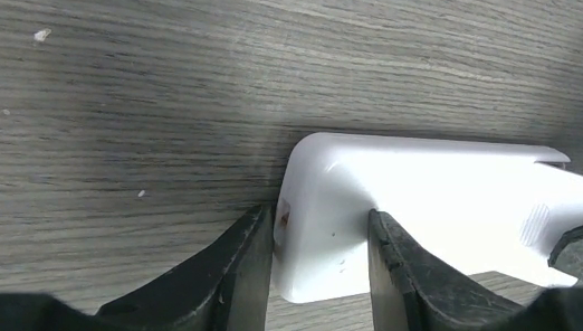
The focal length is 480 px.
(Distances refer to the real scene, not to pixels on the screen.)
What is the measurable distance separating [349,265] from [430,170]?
0.133 feet

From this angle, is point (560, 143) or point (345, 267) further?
point (560, 143)

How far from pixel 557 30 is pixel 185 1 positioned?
14.7cm

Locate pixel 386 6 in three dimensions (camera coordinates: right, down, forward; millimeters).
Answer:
(29, -48, 142)

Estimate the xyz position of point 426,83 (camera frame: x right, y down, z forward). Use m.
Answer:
(0.046, -0.028, 0.162)

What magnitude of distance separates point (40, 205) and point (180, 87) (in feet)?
0.144

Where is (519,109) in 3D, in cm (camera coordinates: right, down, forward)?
(9.4, -2.3, 19.1)

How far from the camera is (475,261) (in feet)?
0.617

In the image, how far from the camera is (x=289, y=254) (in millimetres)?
144

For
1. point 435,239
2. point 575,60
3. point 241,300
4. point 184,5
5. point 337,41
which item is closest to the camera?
point 241,300

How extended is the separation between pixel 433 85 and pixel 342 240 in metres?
0.063

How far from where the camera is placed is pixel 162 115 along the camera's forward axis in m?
0.126

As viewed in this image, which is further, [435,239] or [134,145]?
[435,239]

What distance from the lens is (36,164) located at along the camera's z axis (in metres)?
0.117

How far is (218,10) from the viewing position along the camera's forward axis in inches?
4.75

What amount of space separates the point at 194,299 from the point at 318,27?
0.279 ft

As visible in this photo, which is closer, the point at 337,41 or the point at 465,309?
the point at 465,309

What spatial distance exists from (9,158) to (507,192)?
0.523ft

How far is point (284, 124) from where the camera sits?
143mm

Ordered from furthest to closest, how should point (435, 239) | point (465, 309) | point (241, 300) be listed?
1. point (435, 239)
2. point (241, 300)
3. point (465, 309)

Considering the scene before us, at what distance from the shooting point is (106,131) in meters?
0.121

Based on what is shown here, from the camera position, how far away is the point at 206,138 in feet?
0.439

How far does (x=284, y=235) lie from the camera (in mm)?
144
